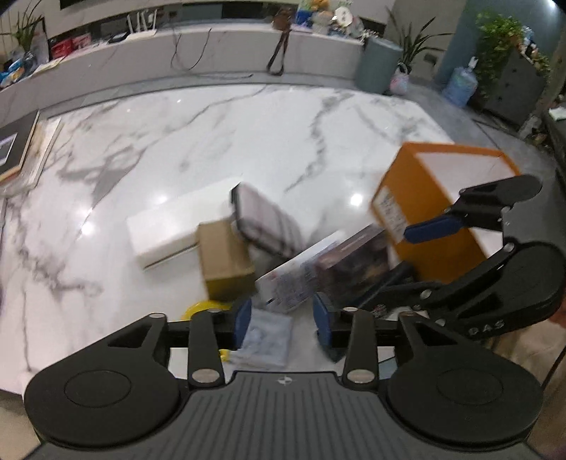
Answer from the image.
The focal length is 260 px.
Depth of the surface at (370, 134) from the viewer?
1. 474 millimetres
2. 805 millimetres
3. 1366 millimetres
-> 1.
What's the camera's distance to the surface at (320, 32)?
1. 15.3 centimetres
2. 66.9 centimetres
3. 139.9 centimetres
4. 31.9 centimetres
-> 3.
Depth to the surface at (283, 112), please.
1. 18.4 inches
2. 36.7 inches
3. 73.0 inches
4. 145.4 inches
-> 1.
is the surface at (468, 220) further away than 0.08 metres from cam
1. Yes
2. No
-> 1.
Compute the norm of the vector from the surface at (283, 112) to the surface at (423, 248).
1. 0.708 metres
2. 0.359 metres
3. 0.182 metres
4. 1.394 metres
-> 2.
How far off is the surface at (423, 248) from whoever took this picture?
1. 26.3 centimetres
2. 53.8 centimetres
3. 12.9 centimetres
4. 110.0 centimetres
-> 1.
